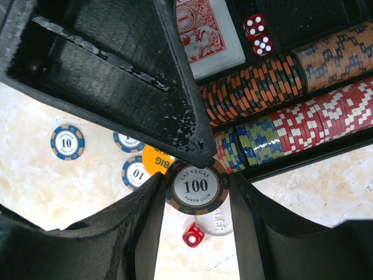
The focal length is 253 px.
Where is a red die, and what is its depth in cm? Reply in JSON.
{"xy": [193, 233], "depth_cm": 25.6}
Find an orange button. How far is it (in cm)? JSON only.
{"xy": [156, 159], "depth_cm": 26.1}
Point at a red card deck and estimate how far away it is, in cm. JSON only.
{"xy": [206, 31], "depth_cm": 21.9}
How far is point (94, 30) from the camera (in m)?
0.089
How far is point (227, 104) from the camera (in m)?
0.210
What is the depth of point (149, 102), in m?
0.099
